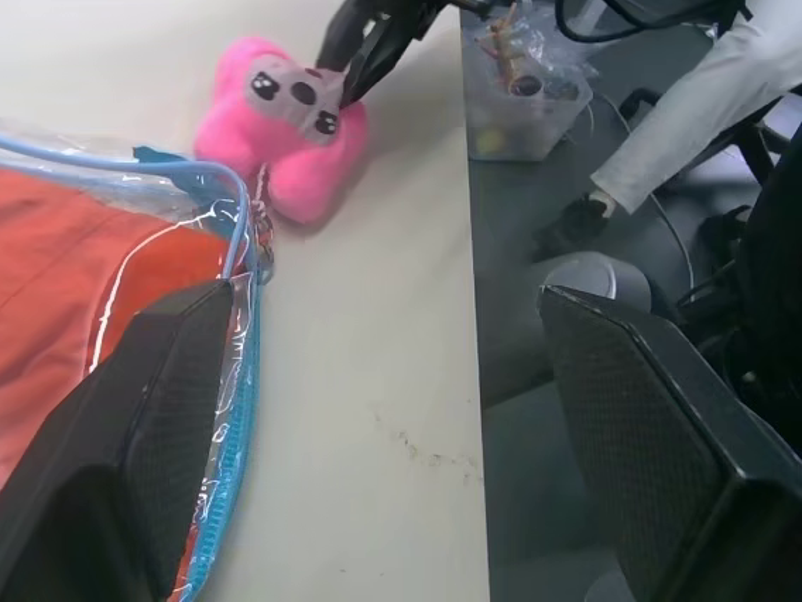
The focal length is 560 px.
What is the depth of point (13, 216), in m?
0.247
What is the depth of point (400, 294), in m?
0.281
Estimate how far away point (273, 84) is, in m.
0.287
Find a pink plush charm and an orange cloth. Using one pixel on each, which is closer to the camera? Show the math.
Pink plush charm: at (273, 115), depth ≈ 28.8 cm
Orange cloth: at (13, 259), depth ≈ 23.2 cm
Depths: 23.2 < 28.8
Closer: orange cloth
